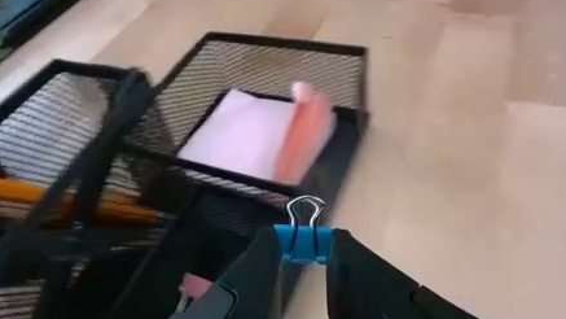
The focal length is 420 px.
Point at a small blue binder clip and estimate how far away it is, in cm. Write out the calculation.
Position in the image: (303, 239)
Endpoints: (275, 230), (332, 230)
Apparent size = 332 - 275 = 57 px
Physical size: about 1.4 cm
Depth = focal length * physical size / apparent size = 420 * 1.4 / 57 = 10.3 cm
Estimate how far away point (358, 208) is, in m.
0.221
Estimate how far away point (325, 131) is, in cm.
24.9
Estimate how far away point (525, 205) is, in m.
0.205
